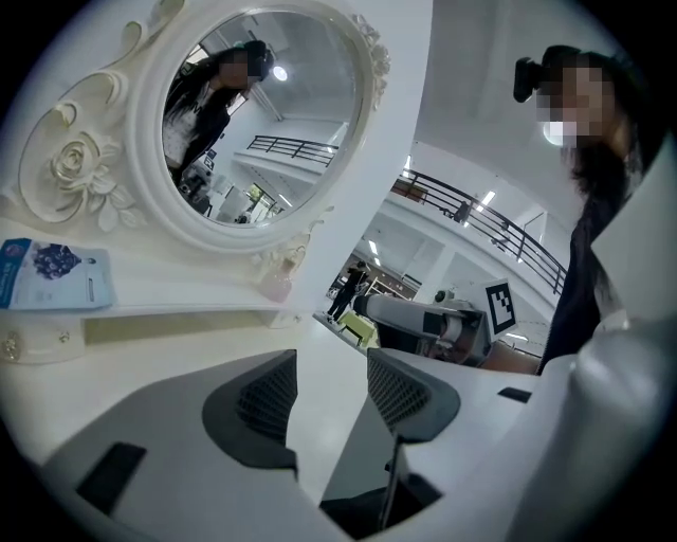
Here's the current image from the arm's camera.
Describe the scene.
A gripper with dark ribbed fingertips reaches over a white vanity that has a round mirror in an ornate carved frame. A person with long dark hair and something worn on their head stands at the right and also shows in the mirror. Behind them is a large bright indoor space with an upper level behind a dark railing.
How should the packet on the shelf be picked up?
Gently, by its edges.
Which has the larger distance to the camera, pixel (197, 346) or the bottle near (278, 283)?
bottle near (278, 283)
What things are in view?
A round mirror, a white vanity, a blue packet, a gripper, a robot arm, a black and white marker, a railing and people.
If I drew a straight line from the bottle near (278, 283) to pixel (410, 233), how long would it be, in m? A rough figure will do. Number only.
3.4
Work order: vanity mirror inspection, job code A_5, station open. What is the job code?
The job code is A_5.
